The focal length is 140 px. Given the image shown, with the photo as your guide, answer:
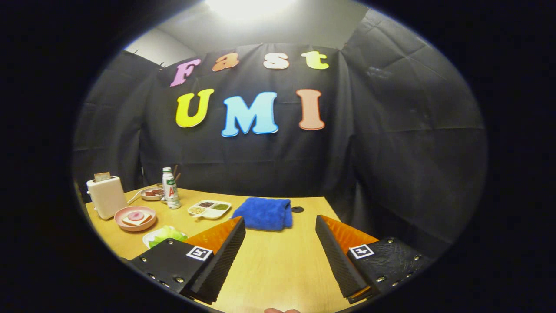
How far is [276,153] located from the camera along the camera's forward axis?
25.53 inches

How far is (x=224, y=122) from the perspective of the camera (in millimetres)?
653

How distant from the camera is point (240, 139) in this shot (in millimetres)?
655

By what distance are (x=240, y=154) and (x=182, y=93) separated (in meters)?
0.655

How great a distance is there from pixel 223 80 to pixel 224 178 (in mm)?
615

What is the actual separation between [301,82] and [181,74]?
84.9cm

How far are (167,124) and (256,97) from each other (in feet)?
2.082

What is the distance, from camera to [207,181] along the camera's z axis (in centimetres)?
68.5

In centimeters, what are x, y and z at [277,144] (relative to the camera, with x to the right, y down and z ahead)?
(-2.3, -9.0, 64.4)

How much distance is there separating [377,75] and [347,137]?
0.366 metres

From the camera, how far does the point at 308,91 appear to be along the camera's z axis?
0.581 metres

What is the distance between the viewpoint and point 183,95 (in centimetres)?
65.4

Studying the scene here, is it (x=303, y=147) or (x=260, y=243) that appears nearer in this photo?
(x=260, y=243)

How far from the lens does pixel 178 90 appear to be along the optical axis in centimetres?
64.0

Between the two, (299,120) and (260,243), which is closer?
(260,243)

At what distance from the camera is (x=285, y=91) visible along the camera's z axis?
0.586 meters

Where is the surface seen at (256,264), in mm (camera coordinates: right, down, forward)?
(-45, 205, 183)

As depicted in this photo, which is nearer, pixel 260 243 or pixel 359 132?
pixel 260 243

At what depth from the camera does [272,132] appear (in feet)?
2.085

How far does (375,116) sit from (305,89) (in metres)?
0.350

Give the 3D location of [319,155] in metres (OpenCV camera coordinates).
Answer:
(0.170, -0.033, 0.642)
